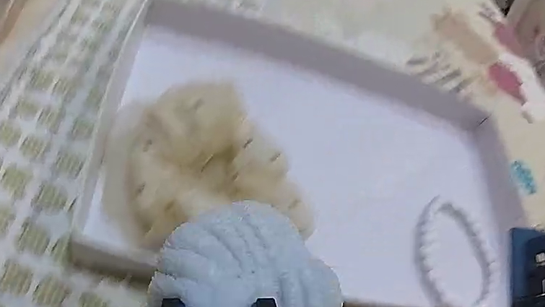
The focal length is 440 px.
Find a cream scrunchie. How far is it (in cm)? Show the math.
Pixel: (198, 154)
Endpoints: (128, 168), (284, 157)
Apparent size = √((284 − 128)² + (168 − 157)²) = 156 px
True size ≈ 9.0 cm
Distance from the camera = focal length × true size ÷ apparent size = 440 × 9.0 ÷ 156 = 25.4 cm
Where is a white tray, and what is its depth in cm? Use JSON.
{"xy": [375, 141], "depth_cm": 33.8}
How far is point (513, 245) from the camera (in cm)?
18.2
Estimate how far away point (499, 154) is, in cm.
35.3
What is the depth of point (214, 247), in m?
0.13
